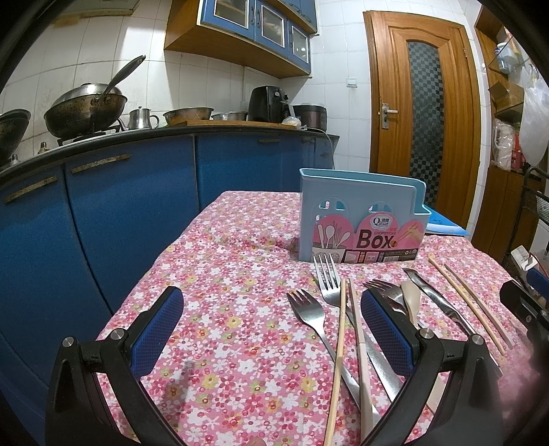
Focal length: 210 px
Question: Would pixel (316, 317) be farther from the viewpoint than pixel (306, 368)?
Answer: yes

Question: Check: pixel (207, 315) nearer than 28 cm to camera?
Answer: yes

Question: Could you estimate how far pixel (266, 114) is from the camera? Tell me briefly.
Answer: Pixel (266, 114) lies at roughly 109.5 cm from the camera.

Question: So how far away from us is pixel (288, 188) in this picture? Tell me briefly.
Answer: The estimated depth of pixel (288, 188) from the camera is 106.1 cm.

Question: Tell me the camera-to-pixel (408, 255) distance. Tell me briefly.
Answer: Measured from the camera, pixel (408, 255) is 26.0 cm away.

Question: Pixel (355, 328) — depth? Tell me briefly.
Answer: Along the camera's viewing axis, pixel (355, 328) is 15.9 cm out.

